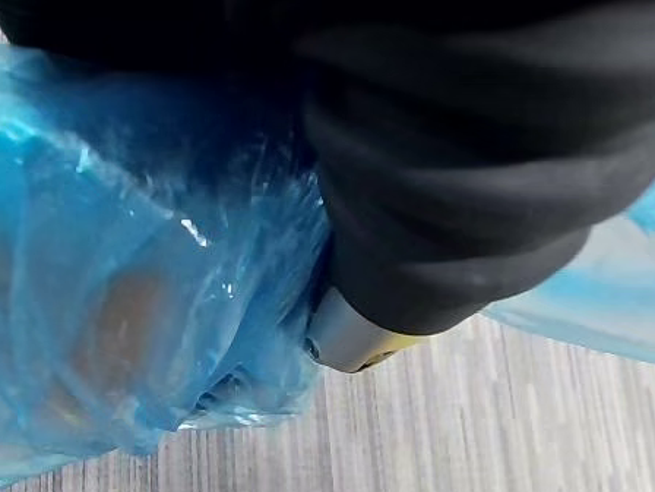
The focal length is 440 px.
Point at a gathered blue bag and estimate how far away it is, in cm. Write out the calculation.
Pixel: (94, 242)
Edges: (36, 51), (130, 451)
Apparent size = √((130 - 36)² + (451 - 51)²) = 411 px
Actual size ≈ 8.6 cm
Distance = focal length · actual size / apparent size = 440 · 8.6 / 411 = 9.2 cm
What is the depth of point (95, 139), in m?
0.086
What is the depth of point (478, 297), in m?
0.071
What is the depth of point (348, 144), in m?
0.060
